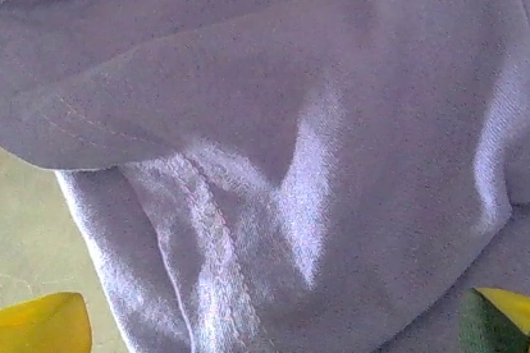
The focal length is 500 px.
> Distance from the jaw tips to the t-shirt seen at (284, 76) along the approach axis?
~2.7 inches.
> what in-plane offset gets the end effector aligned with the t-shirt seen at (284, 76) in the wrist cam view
Right: 0.1 inches; up: 0.9 inches.
